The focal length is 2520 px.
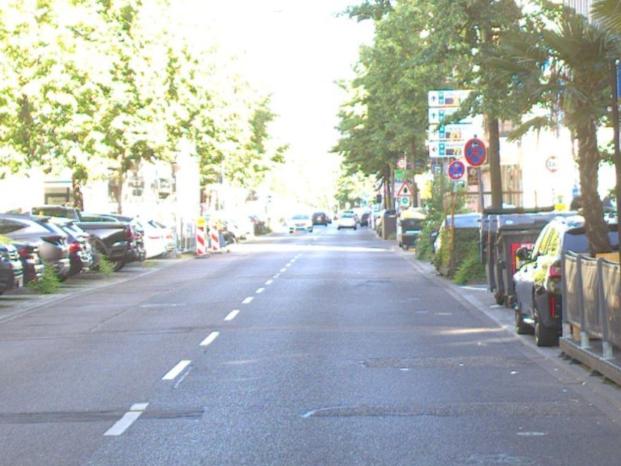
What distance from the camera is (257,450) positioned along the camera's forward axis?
51.9 feet

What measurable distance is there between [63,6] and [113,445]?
48.2m

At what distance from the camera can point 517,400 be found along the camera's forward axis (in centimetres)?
1938

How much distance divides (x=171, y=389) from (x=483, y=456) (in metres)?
6.18

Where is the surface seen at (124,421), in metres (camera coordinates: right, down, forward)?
(-1.34, 1.35, 18.16)

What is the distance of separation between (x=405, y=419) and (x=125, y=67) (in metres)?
44.6

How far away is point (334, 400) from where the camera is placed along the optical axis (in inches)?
771

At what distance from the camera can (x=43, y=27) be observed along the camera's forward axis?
204 ft

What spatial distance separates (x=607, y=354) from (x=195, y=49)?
4933cm

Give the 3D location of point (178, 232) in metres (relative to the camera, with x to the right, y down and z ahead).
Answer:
(-4.13, -0.02, 79.01)

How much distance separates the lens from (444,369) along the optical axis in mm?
23686

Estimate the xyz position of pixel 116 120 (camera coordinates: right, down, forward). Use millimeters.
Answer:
(-5655, -3262, 73712)

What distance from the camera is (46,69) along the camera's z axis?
6290cm

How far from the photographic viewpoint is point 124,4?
6268 centimetres

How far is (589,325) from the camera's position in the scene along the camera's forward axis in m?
26.2

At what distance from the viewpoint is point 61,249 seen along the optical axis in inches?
1886
